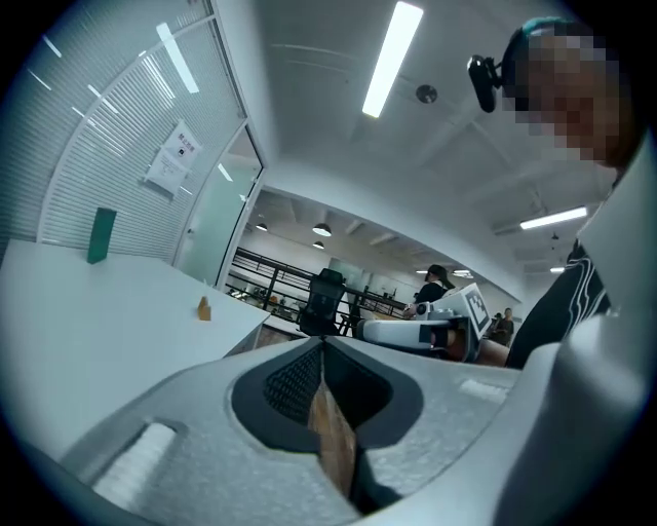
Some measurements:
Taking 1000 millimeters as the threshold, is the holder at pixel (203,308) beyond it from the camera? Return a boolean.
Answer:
False
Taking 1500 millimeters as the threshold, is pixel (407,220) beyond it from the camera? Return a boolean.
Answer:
True
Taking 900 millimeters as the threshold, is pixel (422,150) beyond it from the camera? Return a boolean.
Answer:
True
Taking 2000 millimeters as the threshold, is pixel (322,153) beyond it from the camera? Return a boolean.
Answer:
True
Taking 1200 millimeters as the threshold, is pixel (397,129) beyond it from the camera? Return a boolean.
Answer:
True
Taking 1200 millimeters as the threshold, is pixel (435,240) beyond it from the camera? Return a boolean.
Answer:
True
